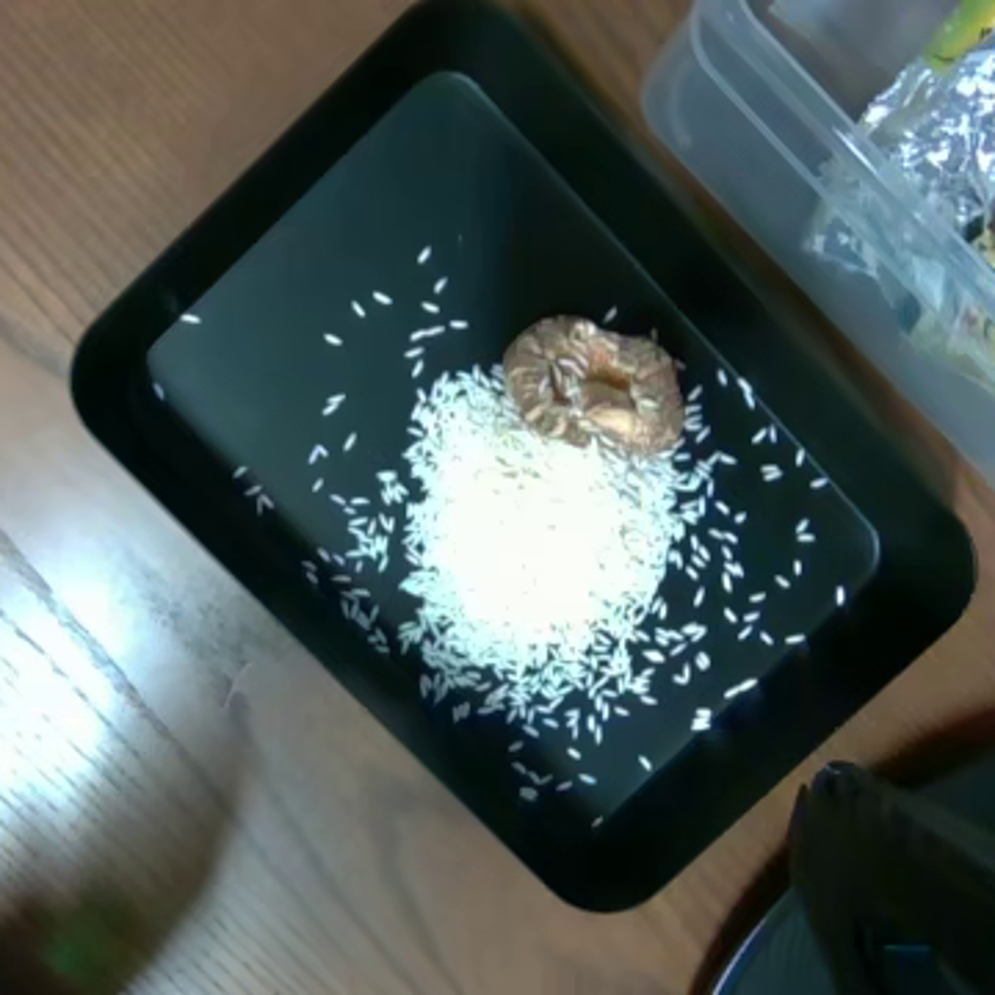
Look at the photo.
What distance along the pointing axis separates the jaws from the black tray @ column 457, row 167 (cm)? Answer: 26.5
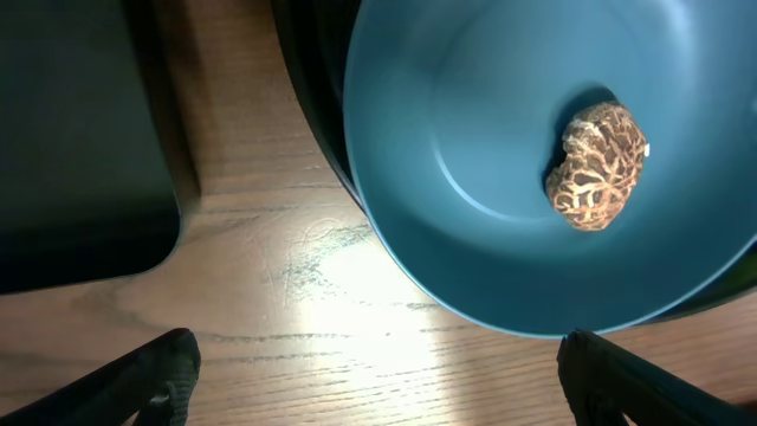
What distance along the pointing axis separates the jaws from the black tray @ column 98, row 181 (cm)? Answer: 10.2
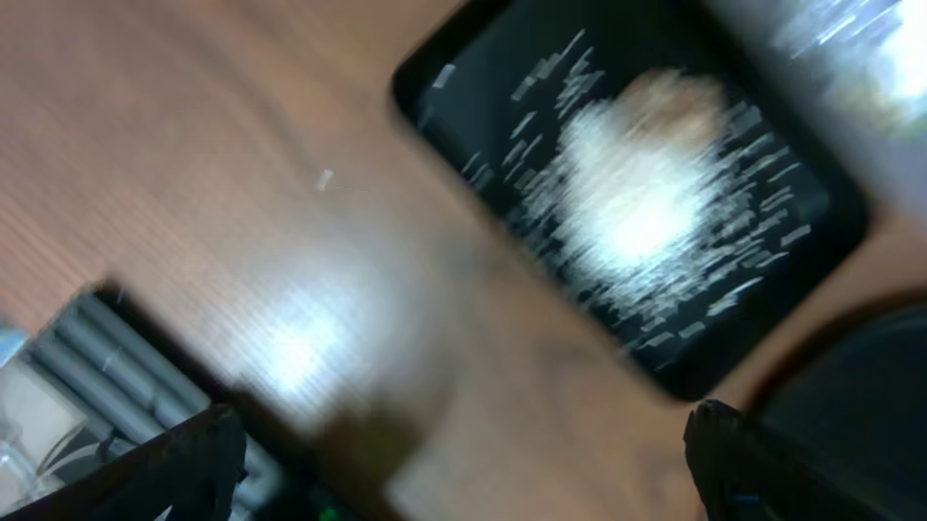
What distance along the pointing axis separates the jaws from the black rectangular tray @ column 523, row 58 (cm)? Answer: 25.4
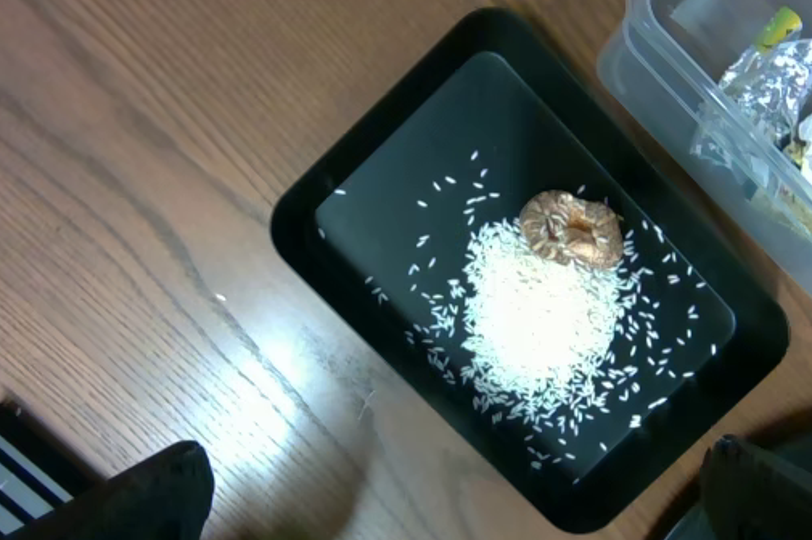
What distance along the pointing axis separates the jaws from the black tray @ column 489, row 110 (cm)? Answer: 26.5
